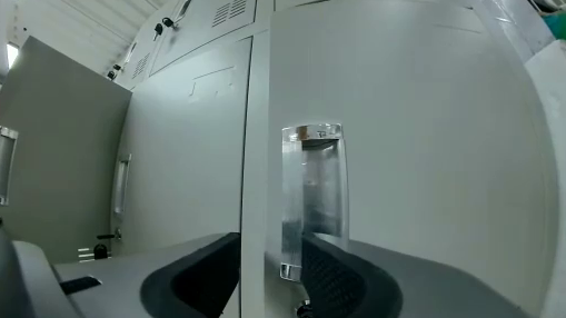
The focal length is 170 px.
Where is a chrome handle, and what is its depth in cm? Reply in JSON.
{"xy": [315, 204], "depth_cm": 10.9}
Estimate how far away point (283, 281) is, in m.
0.110
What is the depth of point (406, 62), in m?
0.108
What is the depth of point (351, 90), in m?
0.123
